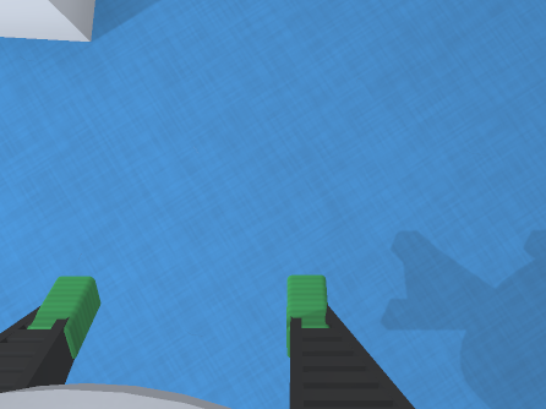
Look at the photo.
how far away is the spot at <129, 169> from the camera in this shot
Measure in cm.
The spot at <129, 169> sits about 30.2 centimetres away.

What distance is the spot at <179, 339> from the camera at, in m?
The camera is 0.293 metres from the spot at <179, 339>.

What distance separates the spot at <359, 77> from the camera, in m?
About 0.299 metres from the camera.

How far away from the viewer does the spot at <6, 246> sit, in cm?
It's roughly 30.2 centimetres from the lens.

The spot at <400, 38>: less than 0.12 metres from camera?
no

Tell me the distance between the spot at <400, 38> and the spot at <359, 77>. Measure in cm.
Best guess: 3.4 centimetres.

